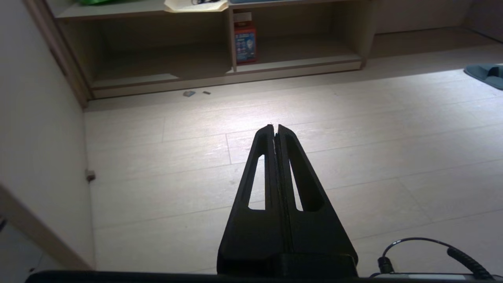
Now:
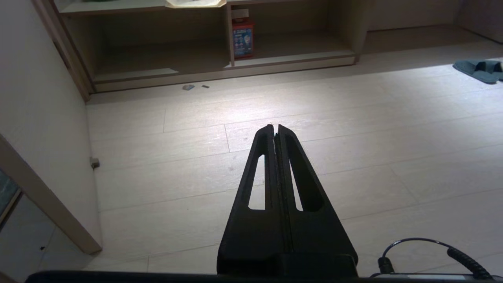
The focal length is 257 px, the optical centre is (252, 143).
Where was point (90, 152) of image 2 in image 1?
[86, 164]
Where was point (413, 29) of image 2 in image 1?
[421, 32]
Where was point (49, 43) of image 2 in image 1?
[44, 49]
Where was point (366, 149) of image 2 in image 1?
[374, 161]
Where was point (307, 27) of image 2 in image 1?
[311, 30]
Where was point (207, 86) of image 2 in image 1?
[208, 92]
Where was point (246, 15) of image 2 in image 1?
[249, 18]
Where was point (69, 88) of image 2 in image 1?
[65, 96]
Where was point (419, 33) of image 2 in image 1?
[427, 36]
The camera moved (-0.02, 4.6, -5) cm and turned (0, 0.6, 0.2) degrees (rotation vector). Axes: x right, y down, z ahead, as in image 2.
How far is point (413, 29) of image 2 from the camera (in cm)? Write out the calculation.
Match in image 1: (421, 32)
Lens distortion: small
Corrected for the turn = (421, 32) rotated by (0, -0.6, -0.2) degrees = (417, 32)
Shift in x = 417 - 413 = 4 px, too small to triangulate
Depth ≈ 211.7 cm
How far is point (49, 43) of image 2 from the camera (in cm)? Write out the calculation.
Match in image 1: (44, 49)
Lens distortion: small
Corrected for the turn = (44, 49) rotated by (0, -0.6, -0.2) degrees = (39, 49)
Shift in x = 39 - 49 = -10 px
Pixels from centre = 39 - 252 = -213 px
Depth = (focal length * move right - pixels from centre * move ahead) / shift = (257 * (-0.02) - (-213) * (-5)) / (-10) = (-5.14 - 1065) / (-10) = -1070.14 / (-10) = 107.0 cm
